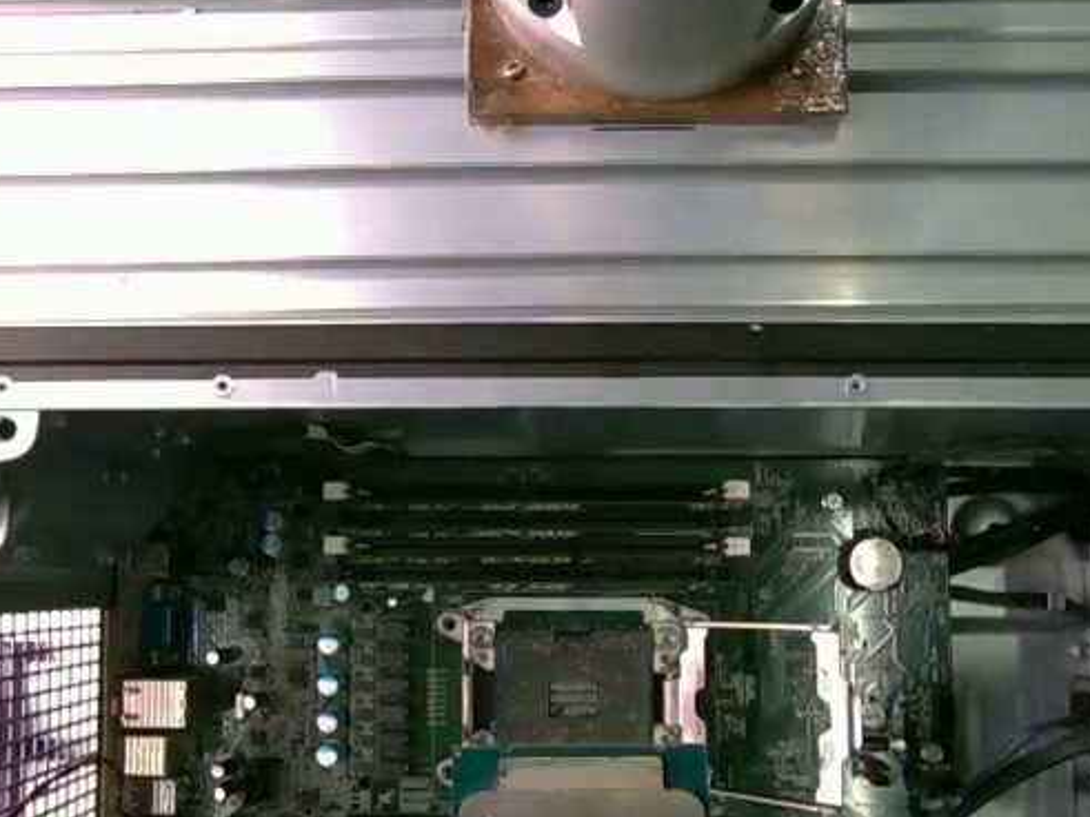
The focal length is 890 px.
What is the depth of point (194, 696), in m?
0.320
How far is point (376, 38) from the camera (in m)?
0.376
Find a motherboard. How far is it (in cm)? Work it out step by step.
Location: (362, 613)
Edge pixels: (124, 690), (952, 707)
Apparent size = √((952 - 124)² + (707 - 690)²) = 828 px
True size ≈ 30.1 cm
Distance from the camera = focal length · true size / apparent size = 890 · 30.1 / 828 = 32.4 cm
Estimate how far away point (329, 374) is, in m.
0.192
